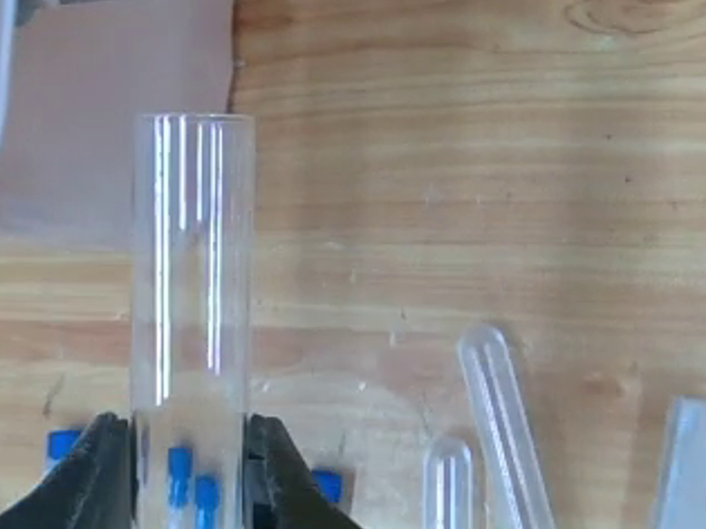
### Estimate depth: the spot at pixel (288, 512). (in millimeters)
101 millimeters

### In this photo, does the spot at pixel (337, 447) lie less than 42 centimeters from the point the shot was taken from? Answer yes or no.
yes

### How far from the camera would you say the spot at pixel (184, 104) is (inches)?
10.2 inches

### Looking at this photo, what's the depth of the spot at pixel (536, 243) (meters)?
0.261 meters

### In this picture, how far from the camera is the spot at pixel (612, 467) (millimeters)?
247 millimeters

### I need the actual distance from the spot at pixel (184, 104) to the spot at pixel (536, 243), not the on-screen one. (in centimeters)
10.0 centimeters

